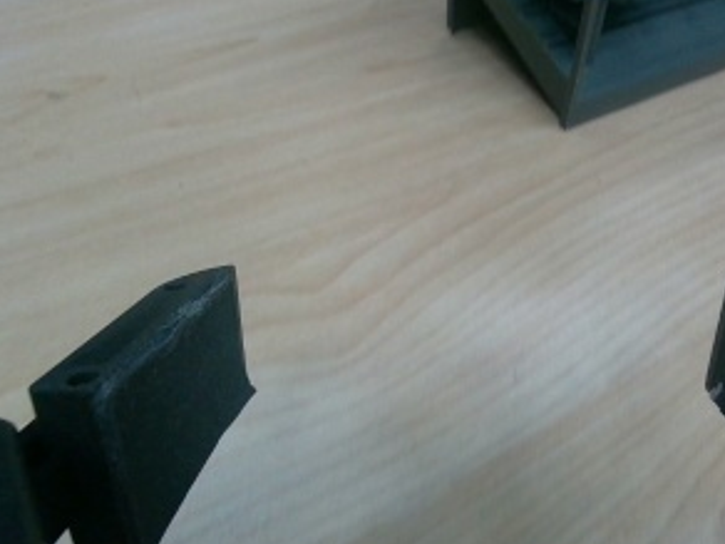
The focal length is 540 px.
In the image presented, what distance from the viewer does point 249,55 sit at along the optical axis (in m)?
0.263

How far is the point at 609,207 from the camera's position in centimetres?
18.4

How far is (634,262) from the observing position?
16.8 cm

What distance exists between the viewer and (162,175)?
8.32 inches

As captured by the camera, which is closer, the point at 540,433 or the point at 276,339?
the point at 540,433

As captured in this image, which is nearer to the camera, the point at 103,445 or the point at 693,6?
the point at 103,445

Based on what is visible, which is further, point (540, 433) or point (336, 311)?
point (336, 311)

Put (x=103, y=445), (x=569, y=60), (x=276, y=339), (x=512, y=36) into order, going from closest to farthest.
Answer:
(x=103, y=445), (x=276, y=339), (x=569, y=60), (x=512, y=36)

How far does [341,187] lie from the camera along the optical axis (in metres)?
0.200

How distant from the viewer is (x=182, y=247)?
0.187m

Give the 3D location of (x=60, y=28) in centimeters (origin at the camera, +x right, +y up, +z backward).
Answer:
(-15.0, 12.2, -28.9)

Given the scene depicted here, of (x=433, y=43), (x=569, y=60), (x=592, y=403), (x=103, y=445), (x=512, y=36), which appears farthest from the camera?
(x=433, y=43)

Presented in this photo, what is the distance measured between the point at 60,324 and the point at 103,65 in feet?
0.486

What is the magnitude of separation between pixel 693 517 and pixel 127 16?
1.073 ft

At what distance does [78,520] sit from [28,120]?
21.8 cm

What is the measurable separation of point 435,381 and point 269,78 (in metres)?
0.167

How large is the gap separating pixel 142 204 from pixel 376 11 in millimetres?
165

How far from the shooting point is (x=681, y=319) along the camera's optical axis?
0.501 ft

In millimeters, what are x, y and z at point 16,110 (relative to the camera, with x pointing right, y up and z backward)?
(-144, 68, -244)

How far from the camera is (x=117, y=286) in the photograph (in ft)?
0.583

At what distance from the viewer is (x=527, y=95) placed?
22.9cm

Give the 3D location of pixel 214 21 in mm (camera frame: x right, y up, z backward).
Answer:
(-75, 129, -287)
